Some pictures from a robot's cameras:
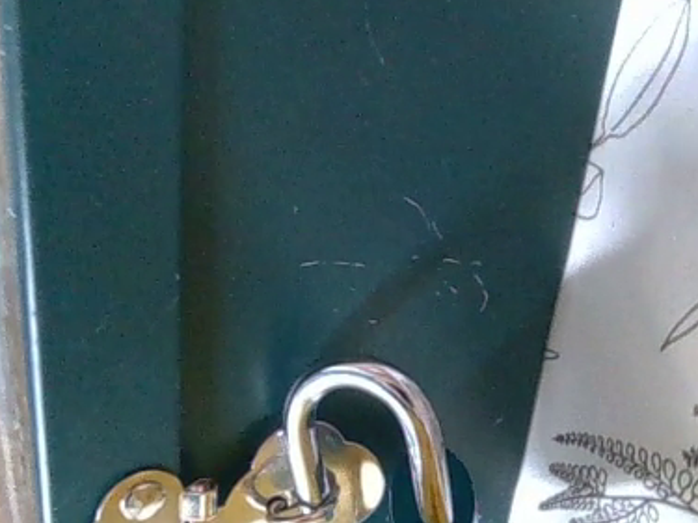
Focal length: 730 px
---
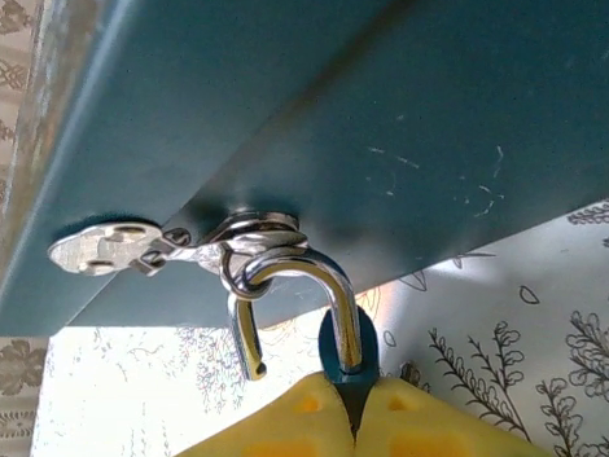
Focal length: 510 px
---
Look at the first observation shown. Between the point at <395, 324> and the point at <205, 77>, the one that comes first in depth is the point at <205, 77>.
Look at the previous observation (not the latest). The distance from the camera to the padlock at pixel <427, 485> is 3.3 inches.
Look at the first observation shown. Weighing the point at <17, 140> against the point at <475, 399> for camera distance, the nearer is the point at <17, 140>.
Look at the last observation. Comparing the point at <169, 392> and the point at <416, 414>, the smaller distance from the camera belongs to the point at <416, 414>.
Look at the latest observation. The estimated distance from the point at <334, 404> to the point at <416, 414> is 0.5 inches.
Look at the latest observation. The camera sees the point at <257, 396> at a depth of 6.5 inches.
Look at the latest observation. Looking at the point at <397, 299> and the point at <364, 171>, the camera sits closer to the point at <364, 171>.
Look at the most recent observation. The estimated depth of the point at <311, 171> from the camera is 2.7 inches.
